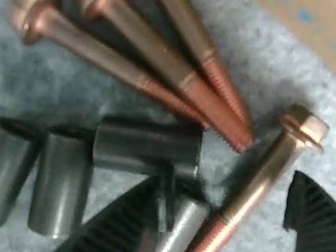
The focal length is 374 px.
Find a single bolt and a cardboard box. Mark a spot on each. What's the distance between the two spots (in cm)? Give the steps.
Single bolt: pixel (260, 188), depth ≈ 12.8 cm
Cardboard box: pixel (327, 13), depth ≈ 9.1 cm
Difference across the image ≈ 5.1 cm
Depth difference = 12.8 - 9.1 = 3.7 cm
Total distance = √(difference across the image² + depth difference²) = √(5.1² + 3.7²) = 6.3 cm
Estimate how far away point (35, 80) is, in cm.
13.1
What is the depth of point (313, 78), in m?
0.134
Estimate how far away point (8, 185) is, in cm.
12.1
